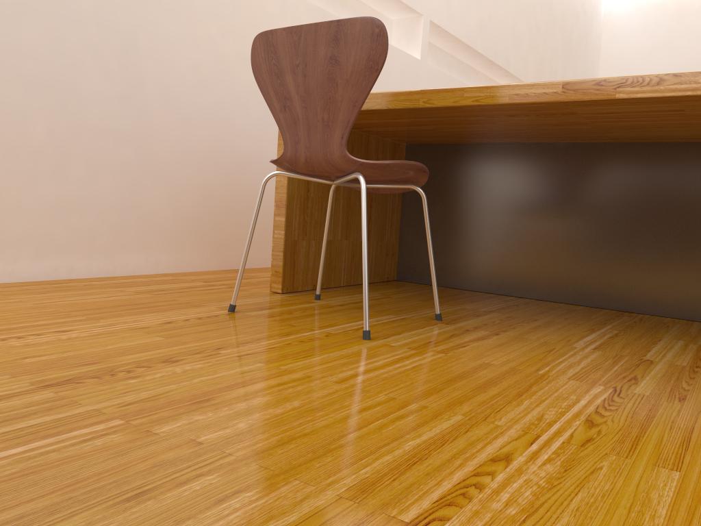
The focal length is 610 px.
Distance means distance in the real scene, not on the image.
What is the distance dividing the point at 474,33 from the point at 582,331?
3.24 metres

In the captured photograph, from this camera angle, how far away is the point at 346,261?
7.18ft

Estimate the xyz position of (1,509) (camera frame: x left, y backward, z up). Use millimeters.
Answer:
(301, -524, -212)

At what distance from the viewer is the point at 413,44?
3683mm

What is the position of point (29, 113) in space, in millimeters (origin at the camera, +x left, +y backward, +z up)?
(940, -1779, 438)

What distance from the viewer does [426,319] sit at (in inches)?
63.8

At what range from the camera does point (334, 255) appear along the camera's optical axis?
212 centimetres

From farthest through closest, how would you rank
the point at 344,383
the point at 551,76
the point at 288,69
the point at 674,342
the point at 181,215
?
the point at 551,76 > the point at 181,215 > the point at 674,342 > the point at 288,69 > the point at 344,383

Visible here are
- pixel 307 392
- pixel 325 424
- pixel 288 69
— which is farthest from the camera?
pixel 288 69

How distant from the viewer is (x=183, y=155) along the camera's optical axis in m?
2.26

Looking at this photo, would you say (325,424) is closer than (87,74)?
Yes

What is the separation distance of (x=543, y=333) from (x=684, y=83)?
64 cm

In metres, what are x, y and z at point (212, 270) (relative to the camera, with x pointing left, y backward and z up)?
(0.55, -2.43, -0.03)

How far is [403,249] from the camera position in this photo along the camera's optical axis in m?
2.48

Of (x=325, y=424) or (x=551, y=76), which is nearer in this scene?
(x=325, y=424)

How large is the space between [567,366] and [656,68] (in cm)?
691

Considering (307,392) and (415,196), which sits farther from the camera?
(415,196)

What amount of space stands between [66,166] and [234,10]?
0.96 m

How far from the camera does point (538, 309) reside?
1950 mm

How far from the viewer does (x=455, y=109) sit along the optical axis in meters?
1.61

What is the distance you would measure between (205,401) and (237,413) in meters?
0.06

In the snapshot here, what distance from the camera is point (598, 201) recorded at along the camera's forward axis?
2.05m

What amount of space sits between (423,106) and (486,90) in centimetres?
18
